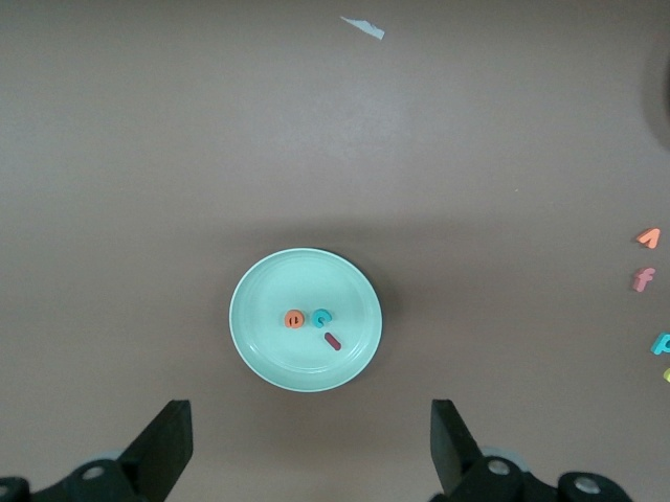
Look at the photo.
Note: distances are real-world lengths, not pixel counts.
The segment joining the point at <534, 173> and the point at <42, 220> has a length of 63.6 centimeters.
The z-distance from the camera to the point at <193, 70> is 48.7 centimeters.
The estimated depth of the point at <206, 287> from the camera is 54.2 centimeters.
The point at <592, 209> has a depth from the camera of 50.5 centimeters.
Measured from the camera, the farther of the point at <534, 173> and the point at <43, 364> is the point at <43, 364>.
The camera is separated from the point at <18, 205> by 52.8 centimeters.
